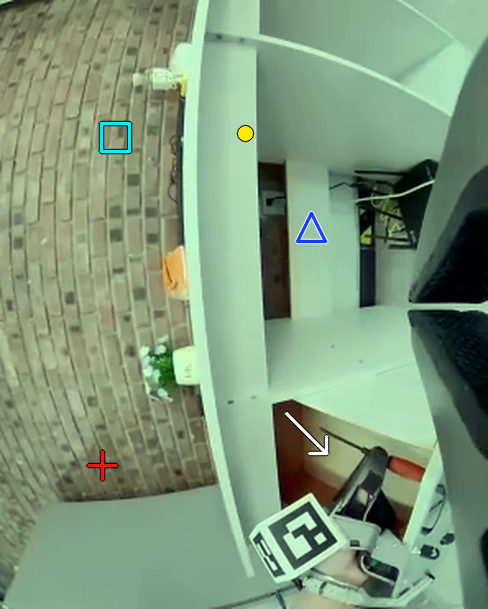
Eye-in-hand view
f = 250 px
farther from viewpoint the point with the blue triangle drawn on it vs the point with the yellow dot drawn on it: point with the blue triangle drawn on it
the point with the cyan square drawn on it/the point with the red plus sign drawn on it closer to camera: point with the cyan square drawn on it
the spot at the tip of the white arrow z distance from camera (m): 0.450
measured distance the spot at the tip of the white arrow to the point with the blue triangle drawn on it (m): 0.630
